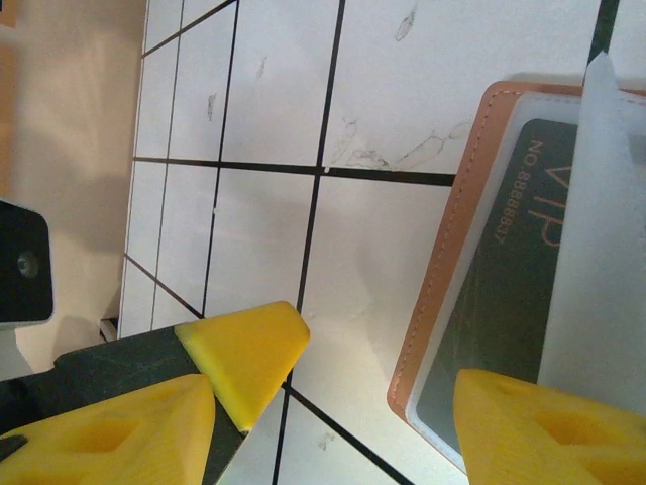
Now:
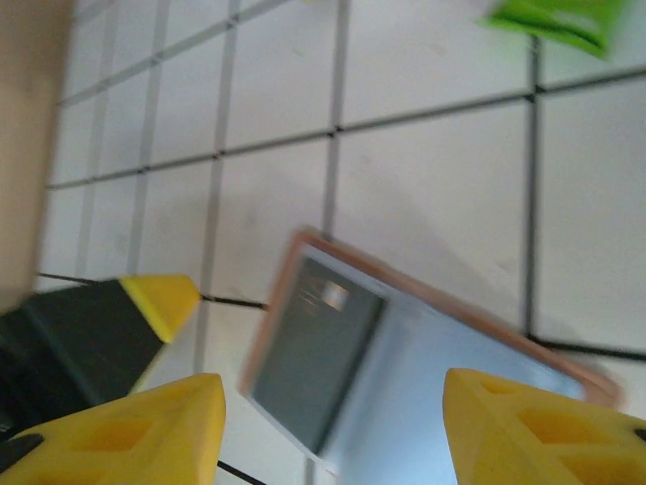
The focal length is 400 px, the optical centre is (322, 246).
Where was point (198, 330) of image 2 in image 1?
[306, 221]
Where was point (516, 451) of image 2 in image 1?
on the gripper
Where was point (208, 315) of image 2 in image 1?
[323, 198]
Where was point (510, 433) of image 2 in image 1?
on the gripper
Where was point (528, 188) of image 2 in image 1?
out of view
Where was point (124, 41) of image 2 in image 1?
out of view
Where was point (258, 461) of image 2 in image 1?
[395, 437]
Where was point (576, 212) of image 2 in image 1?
out of view
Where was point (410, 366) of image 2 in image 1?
out of view
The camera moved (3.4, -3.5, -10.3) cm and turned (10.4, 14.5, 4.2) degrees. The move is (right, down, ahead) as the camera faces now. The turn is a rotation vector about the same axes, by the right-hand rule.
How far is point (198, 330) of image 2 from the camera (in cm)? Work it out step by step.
In image 1: (306, 221)
Lens distortion: small
Corrected for the turn = (306, 221) rotated by (-10.4, -14.5, -4.2) degrees = (202, 300)
Shift in y = 300 − 330 = -30 px
Pixels from centre = 300 − 246 = 54 px
Depth = (focal length × move down − pixels from centre × move ahead) / shift = (400 × (-3.5) − 54 × (-10.3)) / (-30) = (-1400 − (-556.2)) / (-30) = -843.8 / (-30) = 28.1 cm
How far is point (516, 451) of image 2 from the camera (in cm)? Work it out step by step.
In image 1: it moves with the camera, so can't triangulate
Depth ≈ 5.9 cm
